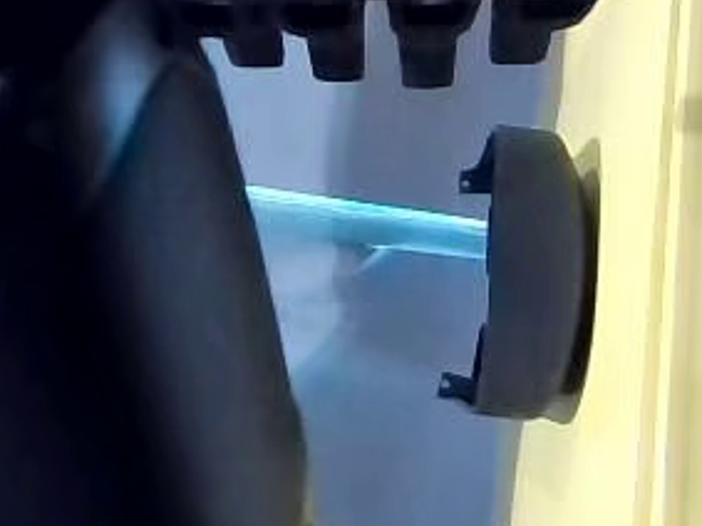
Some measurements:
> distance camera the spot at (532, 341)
28.4 cm
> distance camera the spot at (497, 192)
28.4 cm
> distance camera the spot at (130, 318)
5.5 cm
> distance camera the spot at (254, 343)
7.8 cm
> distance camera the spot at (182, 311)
6.4 cm
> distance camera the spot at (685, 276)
19.0 cm
